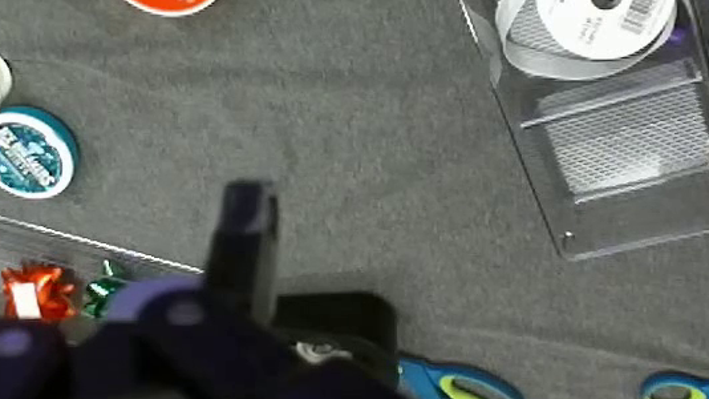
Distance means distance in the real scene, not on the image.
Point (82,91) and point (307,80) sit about 17.9 centimeters from each other.
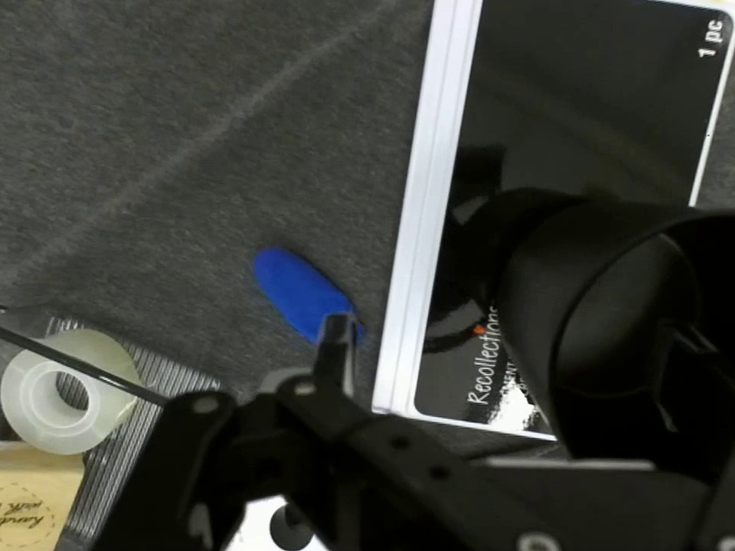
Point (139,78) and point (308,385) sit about 19.7 centimeters from each other.
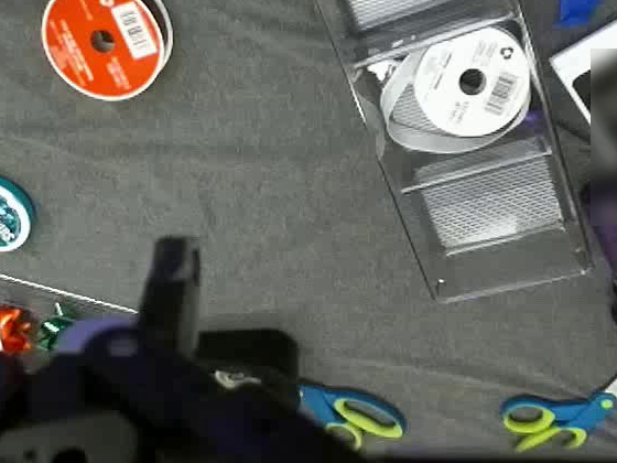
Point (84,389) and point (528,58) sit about 55.3 centimeters from each other.
